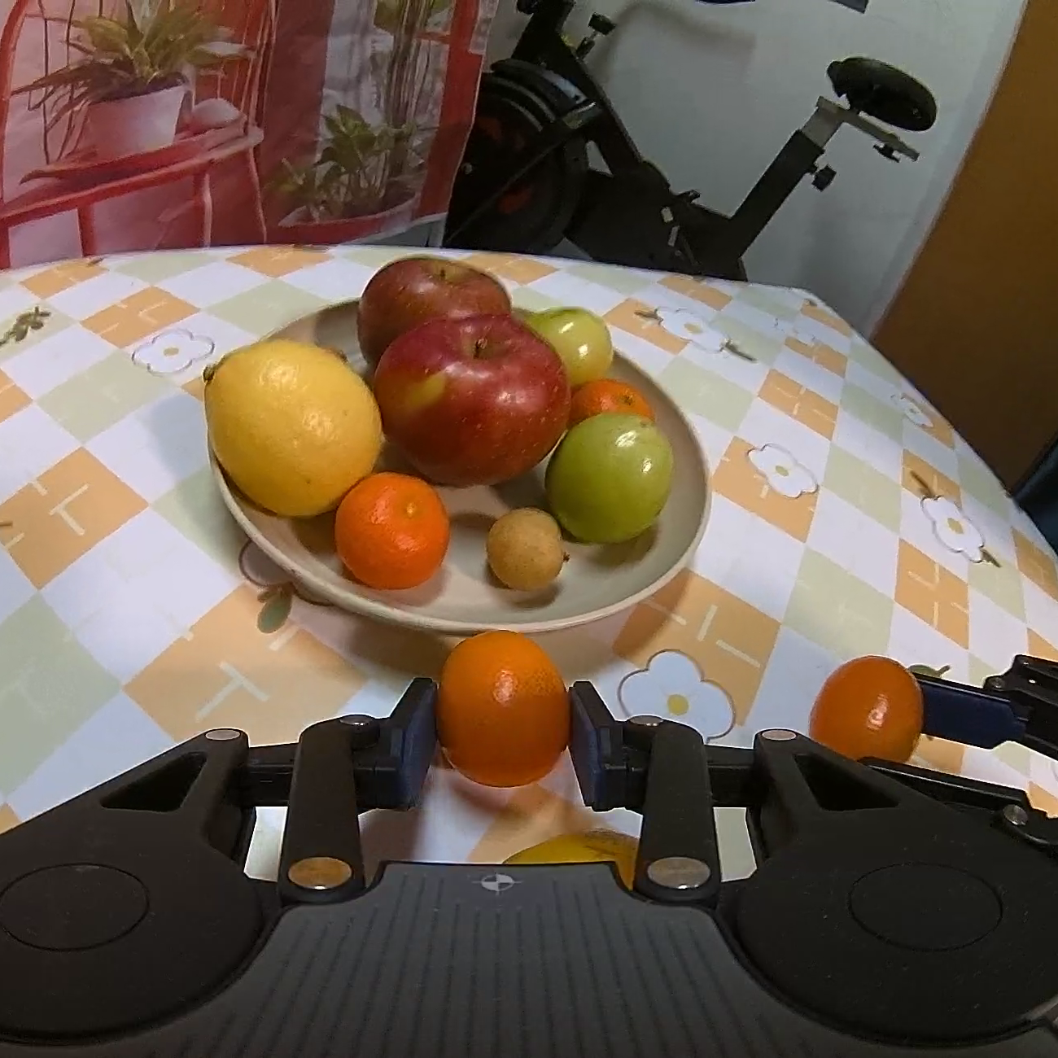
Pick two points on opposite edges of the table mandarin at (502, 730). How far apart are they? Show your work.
Real size ≈ 3.8 cm
Opposite edges: (502, 631), (502, 787)
Apparent size = 787 − 631 = 156 px
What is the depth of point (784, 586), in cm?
24.0
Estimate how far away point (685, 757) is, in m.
0.090
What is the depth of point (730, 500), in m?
0.269
